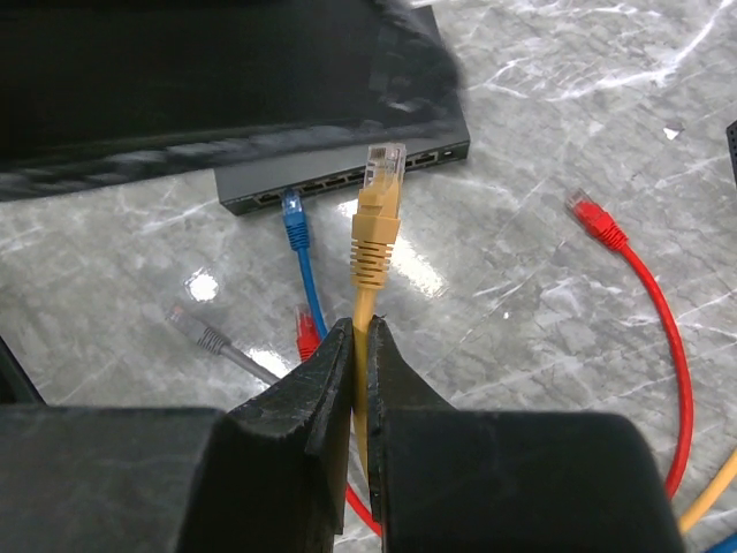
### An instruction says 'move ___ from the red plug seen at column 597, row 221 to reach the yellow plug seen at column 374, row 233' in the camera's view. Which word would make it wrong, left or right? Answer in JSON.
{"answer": "right"}

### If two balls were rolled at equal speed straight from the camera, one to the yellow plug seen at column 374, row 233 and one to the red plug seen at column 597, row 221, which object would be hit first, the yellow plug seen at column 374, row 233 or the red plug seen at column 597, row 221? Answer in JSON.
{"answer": "the yellow plug"}

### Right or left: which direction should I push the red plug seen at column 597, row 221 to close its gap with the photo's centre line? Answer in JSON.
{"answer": "left"}

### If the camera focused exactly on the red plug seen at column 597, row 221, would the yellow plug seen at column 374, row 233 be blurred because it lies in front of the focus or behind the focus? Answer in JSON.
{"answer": "in front of the focus"}

